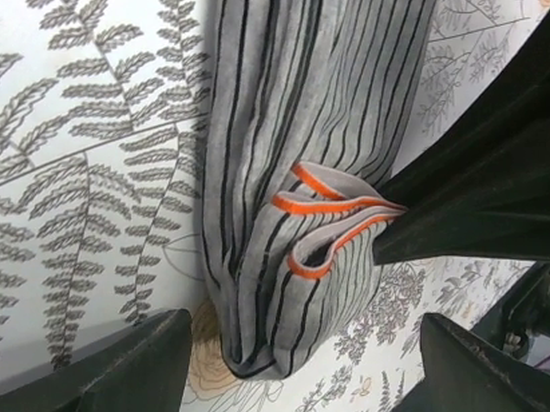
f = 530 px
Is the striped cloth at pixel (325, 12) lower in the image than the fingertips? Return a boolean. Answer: false
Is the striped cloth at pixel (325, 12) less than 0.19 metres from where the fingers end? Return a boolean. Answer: true
